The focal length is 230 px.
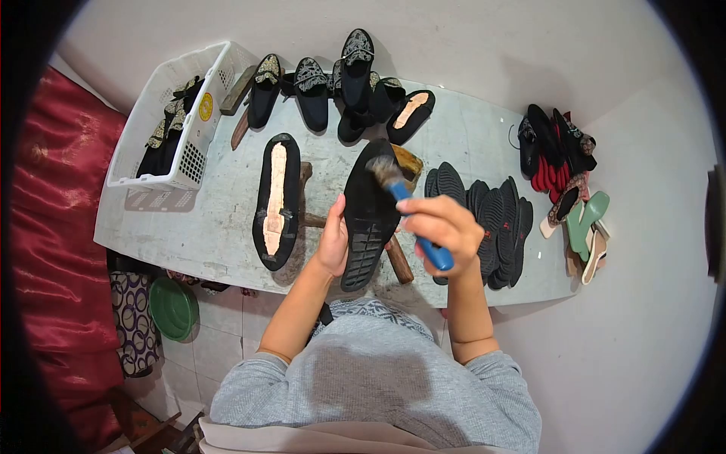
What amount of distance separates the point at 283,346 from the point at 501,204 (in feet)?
1.952

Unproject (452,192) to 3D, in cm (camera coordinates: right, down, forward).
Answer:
(20.3, -7.8, 53.5)

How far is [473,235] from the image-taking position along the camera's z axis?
0.200 m

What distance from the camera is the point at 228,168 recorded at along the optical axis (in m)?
0.538

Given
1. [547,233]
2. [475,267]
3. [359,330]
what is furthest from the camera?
[547,233]

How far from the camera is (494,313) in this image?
3.262 ft

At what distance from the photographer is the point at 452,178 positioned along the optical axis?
1.806 ft

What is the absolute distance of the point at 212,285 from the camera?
106.4cm

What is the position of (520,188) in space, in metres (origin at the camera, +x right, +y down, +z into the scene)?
(0.477, -0.112, 0.616)

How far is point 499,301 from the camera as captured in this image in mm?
552

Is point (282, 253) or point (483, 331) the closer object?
point (483, 331)

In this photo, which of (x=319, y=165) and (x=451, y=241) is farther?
(x=319, y=165)

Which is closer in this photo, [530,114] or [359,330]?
[359,330]

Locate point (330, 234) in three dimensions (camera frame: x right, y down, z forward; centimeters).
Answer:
(-4.7, 1.3, 28.9)

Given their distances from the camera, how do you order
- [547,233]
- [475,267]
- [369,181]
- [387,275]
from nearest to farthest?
1. [475,267]
2. [369,181]
3. [387,275]
4. [547,233]

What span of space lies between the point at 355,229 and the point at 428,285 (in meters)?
0.320

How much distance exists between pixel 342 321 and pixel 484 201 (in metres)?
0.445

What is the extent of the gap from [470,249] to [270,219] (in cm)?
31.2

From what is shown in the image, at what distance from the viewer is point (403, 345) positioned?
273 mm

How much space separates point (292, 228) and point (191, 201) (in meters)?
0.397

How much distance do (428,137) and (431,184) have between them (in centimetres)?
16.2

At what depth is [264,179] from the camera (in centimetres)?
36.6

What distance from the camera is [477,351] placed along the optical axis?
0.989ft
